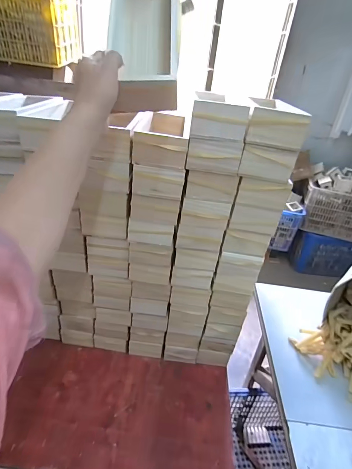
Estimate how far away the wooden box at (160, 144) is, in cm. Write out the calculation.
Opposite edges: (160, 112), (160, 167)
Physical size ≈ 12.4 cm
Size in pixels = 167 - 112 = 55 px
Focal length ≈ 280 px
Distance from the camera = focal length * physical size / size in pixels = 280 * 12.4 / 55 = 63.1 cm
